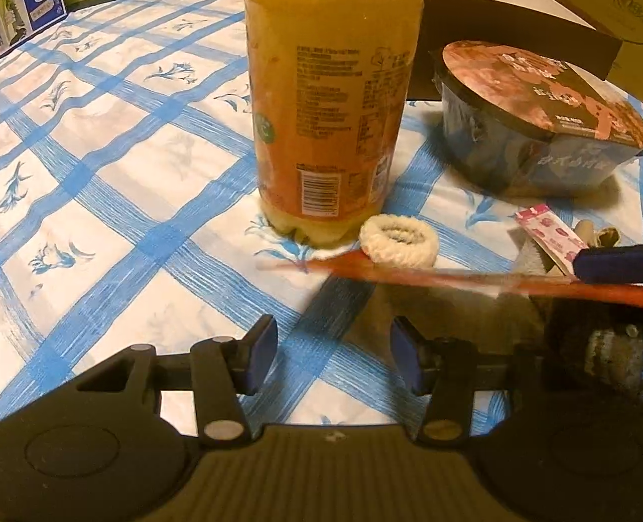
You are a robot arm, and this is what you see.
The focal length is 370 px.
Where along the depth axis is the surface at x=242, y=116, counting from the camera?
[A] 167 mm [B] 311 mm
B
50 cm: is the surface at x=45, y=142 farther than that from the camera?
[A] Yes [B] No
B
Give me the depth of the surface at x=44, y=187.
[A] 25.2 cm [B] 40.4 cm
A
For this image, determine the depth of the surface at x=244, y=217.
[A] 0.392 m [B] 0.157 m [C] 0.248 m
C
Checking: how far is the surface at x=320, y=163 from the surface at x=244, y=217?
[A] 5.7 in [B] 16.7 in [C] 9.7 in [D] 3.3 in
D
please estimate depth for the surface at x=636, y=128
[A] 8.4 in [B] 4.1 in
A
